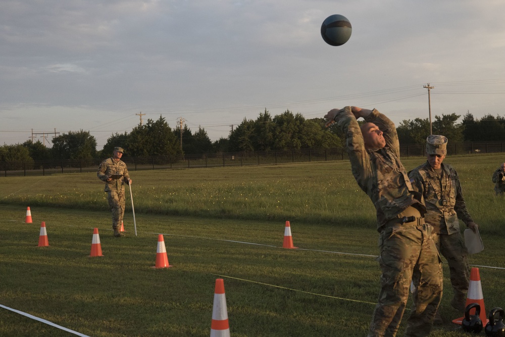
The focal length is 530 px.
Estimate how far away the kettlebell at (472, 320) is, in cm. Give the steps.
Opposite edges: (472, 303), (472, 332)
Real size ~ 30.9 cm
Size in pixels = 332 - 303 = 29 px
Distance = focal length * real size / size in pixels = 530 * 30.9 / 29 = 564.7 cm
